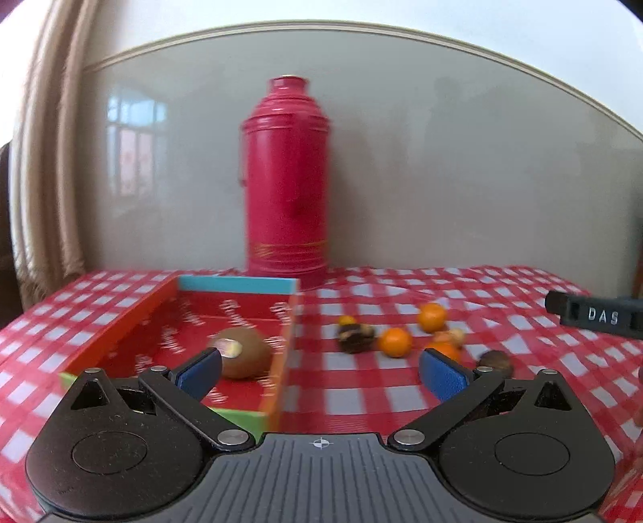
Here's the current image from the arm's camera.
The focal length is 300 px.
excess range of the tall red thermos at pixel column 287, row 181 relative to the dark fruit at pixel column 356, row 337 (mm): 125
distance camera to the brown kiwi at pixel column 245, row 352 (mm): 251
depth order the spot at pixel column 91, row 103 vs the red open box at pixel column 133, row 318 - farther: spot at pixel column 91, row 103
depth of the spot at pixel column 472, row 224 (mm): 623
